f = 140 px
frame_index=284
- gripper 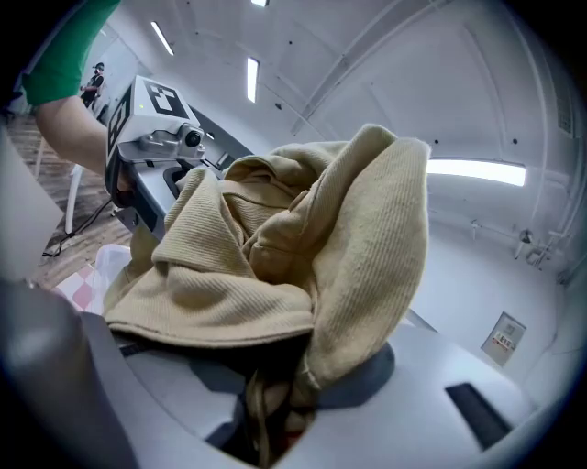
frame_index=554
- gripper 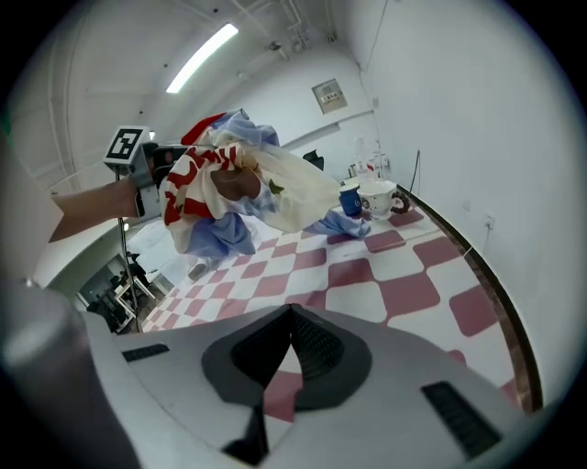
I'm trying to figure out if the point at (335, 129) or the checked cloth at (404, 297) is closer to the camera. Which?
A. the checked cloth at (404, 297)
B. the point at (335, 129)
A
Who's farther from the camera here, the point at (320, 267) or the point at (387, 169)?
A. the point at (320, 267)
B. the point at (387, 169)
B
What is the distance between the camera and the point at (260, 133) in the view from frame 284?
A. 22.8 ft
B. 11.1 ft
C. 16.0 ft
B
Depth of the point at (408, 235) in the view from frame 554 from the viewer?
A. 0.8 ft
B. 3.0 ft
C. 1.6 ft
A
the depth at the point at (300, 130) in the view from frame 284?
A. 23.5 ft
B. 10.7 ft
B
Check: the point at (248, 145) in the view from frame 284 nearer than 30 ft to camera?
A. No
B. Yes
B
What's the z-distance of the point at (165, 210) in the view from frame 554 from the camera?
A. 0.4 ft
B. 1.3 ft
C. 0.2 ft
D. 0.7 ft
A
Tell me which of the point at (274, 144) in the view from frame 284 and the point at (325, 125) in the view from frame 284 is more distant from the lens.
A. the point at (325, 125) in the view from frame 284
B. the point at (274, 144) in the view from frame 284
B
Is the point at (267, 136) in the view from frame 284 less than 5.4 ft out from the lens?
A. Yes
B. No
B
